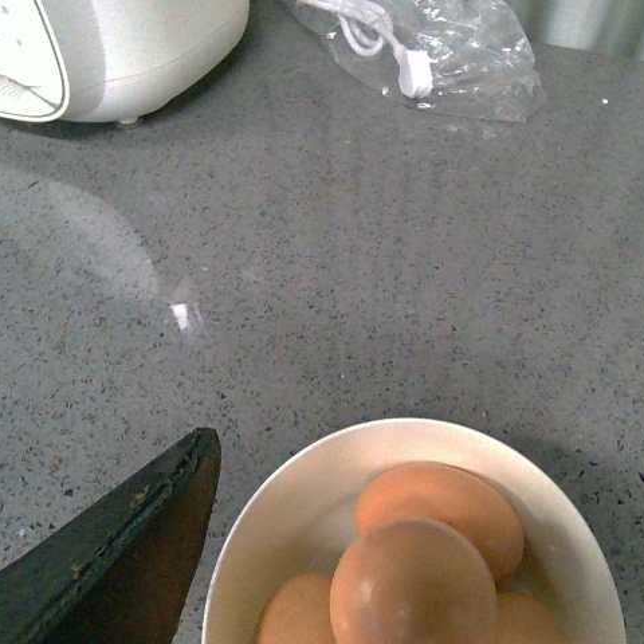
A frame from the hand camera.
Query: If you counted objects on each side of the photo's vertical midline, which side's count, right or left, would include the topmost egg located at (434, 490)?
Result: Right.
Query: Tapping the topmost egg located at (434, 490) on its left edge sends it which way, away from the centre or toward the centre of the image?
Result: Away from the centre.
